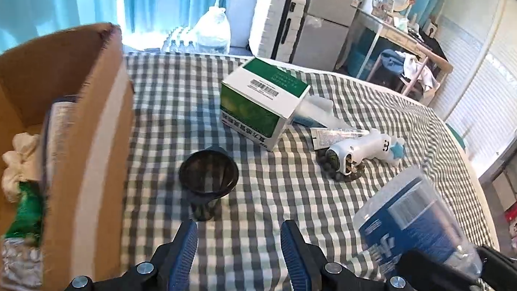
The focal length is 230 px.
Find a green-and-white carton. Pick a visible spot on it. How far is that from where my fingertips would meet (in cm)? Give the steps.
Where the fingertips would meet: pixel (237, 226), depth ≈ 13.1 cm
Green-and-white carton: pixel (264, 99), depth ≈ 24.9 cm
Ahead = object depth - fingertip depth = 24.9 - 13.1 = 11.8 cm
Right of the fingertips ≈ 3.1 cm
Down from the fingertips ≈ -11.1 cm
Straight-line distance = √(ahead² + right² + down²) = √(11.8² + 3.1² + (-11.1)²) = 16.5 cm
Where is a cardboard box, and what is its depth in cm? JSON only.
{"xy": [99, 143], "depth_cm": 14.5}
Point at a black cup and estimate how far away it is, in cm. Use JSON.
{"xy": [208, 180], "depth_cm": 26.9}
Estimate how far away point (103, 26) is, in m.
0.179
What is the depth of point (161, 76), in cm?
34.1
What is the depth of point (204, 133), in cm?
30.4
